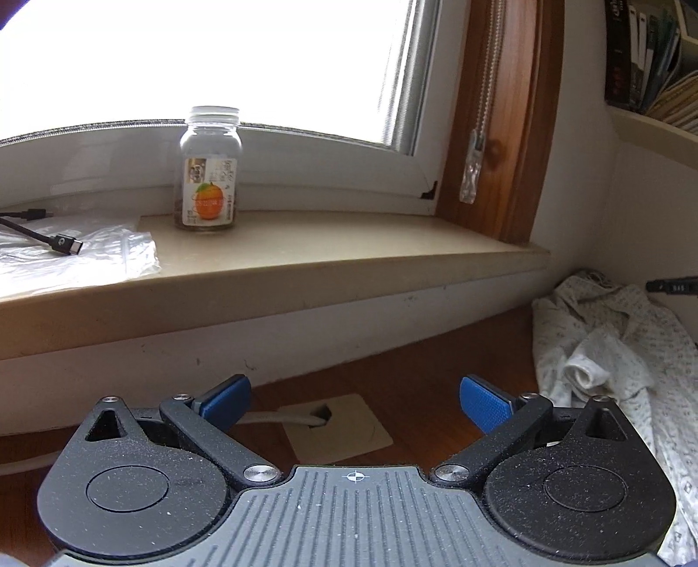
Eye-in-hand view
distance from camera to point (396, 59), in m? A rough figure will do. about 0.31 meters
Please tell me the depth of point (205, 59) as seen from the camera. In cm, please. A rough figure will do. about 20 centimeters
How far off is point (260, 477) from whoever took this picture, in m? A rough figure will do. about 0.06 meters
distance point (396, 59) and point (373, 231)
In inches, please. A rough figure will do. about 9 inches
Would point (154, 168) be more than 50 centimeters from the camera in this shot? no
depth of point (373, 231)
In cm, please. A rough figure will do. about 27 centimeters
